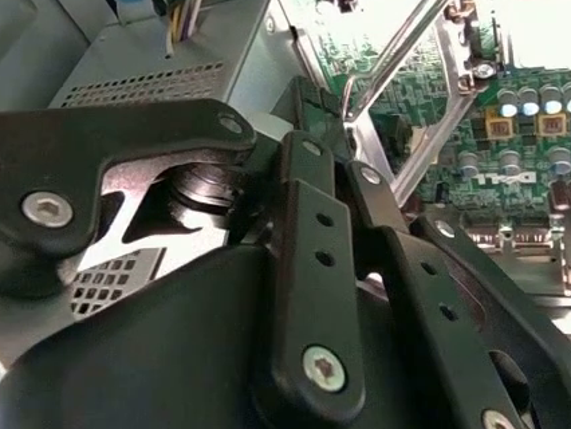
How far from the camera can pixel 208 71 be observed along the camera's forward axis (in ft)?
0.579

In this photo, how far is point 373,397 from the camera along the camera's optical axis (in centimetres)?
7.6

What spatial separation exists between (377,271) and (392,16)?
11.2 cm

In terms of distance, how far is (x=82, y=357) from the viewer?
6.1 centimetres

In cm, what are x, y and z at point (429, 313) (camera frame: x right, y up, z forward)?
(2.3, -1.6, 8.6)

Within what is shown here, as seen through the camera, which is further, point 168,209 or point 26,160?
point 168,209

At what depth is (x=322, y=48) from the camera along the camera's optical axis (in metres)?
0.201

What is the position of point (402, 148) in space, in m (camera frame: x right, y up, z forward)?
(0.050, 0.029, 0.227)

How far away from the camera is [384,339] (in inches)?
3.44

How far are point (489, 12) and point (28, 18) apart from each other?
18.0 centimetres

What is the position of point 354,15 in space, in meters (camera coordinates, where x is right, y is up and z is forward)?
(0.025, 0.071, 0.185)

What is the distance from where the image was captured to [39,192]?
74 mm

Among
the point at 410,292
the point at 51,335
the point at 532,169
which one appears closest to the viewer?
the point at 51,335

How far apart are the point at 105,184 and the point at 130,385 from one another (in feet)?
0.132

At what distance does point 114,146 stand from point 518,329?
8.4cm

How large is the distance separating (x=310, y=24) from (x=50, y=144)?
134 millimetres

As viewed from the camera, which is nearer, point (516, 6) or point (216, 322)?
point (216, 322)

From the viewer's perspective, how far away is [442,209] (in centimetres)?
26.3

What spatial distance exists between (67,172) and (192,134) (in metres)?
0.030

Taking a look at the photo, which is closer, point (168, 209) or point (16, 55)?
point (168, 209)

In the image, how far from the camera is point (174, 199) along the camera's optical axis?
0.114 meters

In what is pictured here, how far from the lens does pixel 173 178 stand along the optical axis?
11.1cm

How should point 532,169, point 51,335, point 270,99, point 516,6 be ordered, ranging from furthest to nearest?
point 532,169, point 270,99, point 516,6, point 51,335
